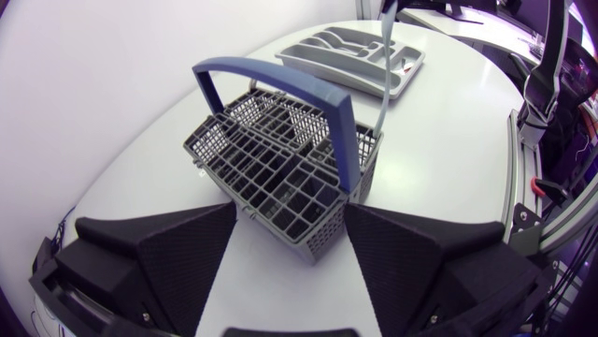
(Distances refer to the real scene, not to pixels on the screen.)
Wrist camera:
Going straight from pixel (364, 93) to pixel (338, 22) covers 0.623 m.
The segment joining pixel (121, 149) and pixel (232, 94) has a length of 0.426 m.
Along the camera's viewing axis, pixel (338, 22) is 0.849 m out.
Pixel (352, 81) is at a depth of 0.436 m.
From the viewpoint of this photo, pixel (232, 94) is 0.572 m away.
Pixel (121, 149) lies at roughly 0.538 m from the camera.
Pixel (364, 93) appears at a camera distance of 0.451 m.
